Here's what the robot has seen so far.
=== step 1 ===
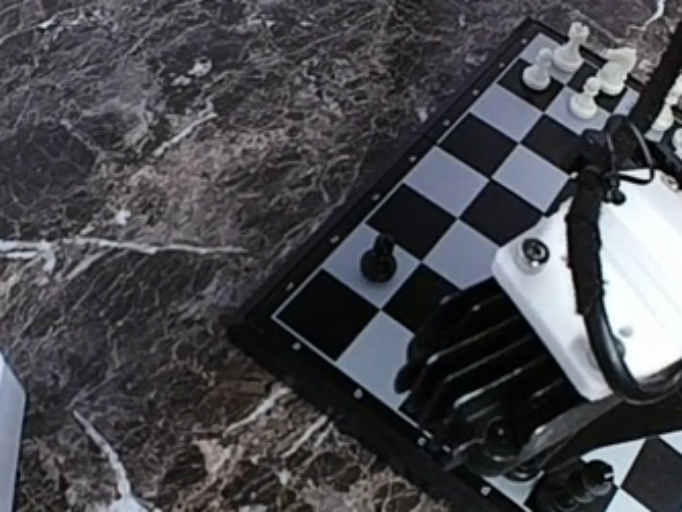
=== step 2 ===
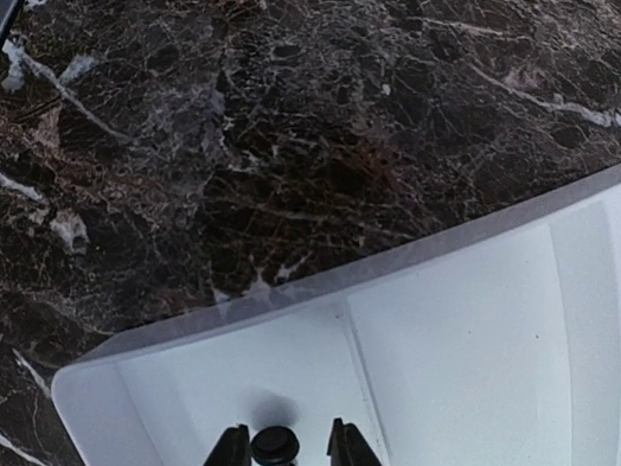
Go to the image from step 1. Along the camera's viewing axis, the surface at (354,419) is 10.6 inches out.
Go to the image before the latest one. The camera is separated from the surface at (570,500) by 10.0 inches.
